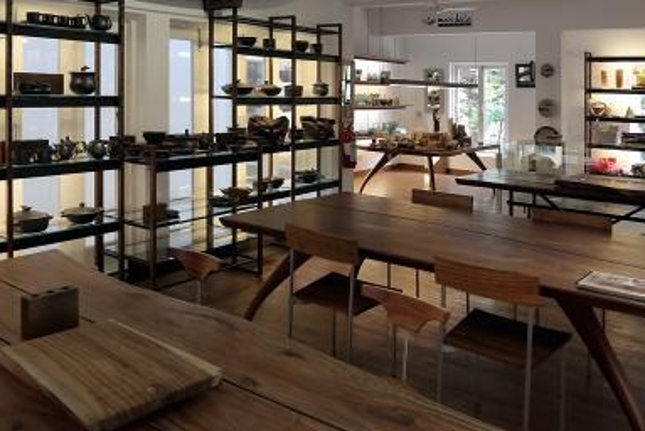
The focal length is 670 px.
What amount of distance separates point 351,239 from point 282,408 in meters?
1.96

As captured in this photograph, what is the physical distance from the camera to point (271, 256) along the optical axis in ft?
20.2

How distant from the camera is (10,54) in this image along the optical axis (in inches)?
142

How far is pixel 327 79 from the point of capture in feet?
23.0

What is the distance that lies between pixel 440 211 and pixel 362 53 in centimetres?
381

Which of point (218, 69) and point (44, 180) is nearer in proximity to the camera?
point (44, 180)

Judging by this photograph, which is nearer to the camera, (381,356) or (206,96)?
(381,356)

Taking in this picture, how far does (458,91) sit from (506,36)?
50.5 inches

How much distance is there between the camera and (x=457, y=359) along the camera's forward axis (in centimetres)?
410

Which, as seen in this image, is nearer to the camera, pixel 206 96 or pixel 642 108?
pixel 206 96

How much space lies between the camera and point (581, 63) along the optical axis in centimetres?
935

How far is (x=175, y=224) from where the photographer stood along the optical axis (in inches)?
198

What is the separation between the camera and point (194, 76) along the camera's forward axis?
223 inches

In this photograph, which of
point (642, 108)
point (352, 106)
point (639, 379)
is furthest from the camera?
point (642, 108)

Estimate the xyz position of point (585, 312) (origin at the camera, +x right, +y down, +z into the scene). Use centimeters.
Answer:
(106, 39, 300)

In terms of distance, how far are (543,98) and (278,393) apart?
889cm

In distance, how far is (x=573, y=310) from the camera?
300cm

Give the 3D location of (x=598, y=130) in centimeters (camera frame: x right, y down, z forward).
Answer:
(354, -114, 925)

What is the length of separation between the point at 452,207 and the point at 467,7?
6.73m

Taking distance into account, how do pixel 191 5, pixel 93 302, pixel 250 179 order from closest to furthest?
pixel 93 302
pixel 191 5
pixel 250 179

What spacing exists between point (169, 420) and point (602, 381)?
10.3 feet

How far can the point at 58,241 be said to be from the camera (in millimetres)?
4182

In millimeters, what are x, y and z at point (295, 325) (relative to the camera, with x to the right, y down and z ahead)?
(-196, 712, 4468)
